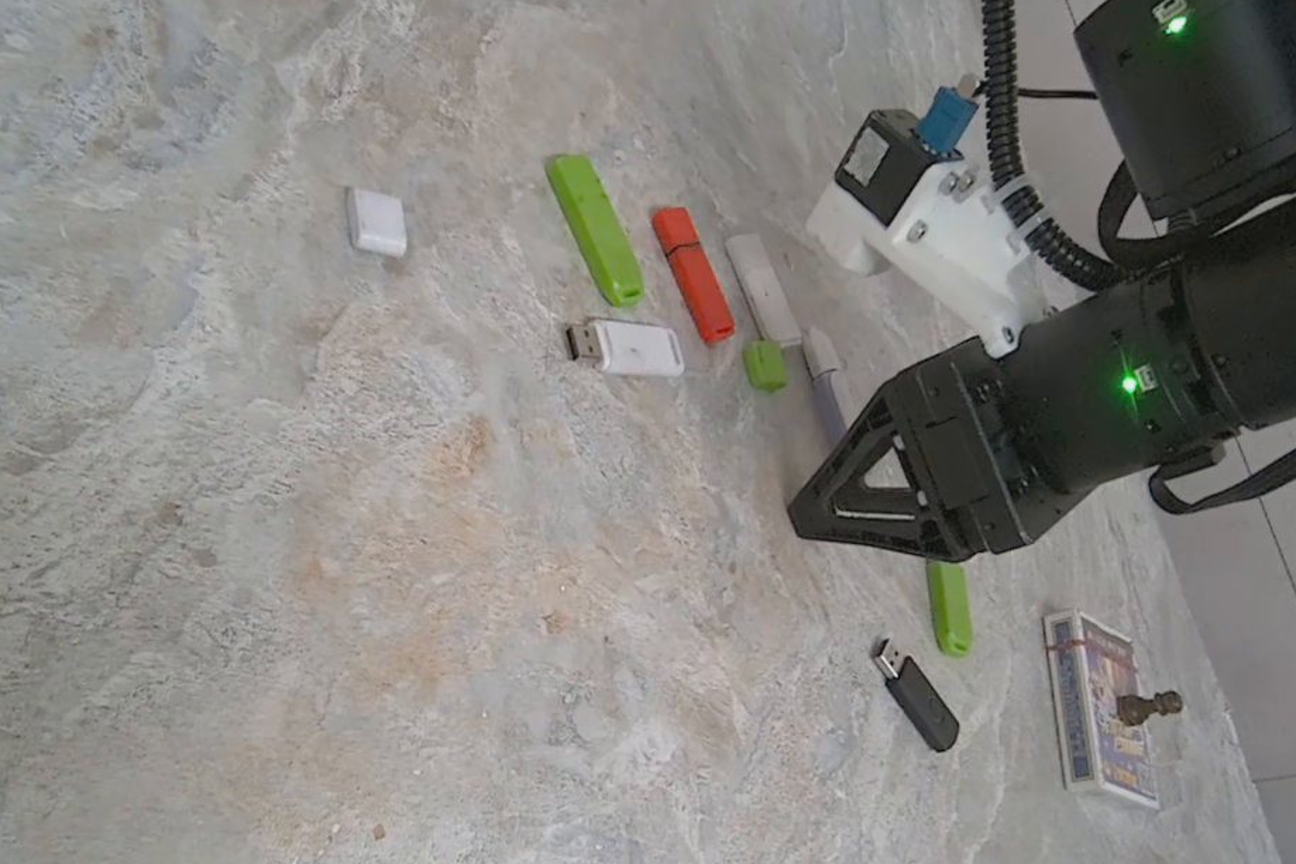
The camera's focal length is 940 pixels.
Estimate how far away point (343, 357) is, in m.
0.281
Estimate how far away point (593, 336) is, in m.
0.344
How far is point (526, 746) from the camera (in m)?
0.282
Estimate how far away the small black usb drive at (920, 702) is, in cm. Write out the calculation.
Real size ≈ 5.4 cm
Edge pixels: (878, 641), (951, 746)
Size in the image = √((951 - 878)² + (746 - 641)²) = 128 px
Depth = focal length × real size / size in the image = 940 × 5.4 / 128 = 39.7 cm
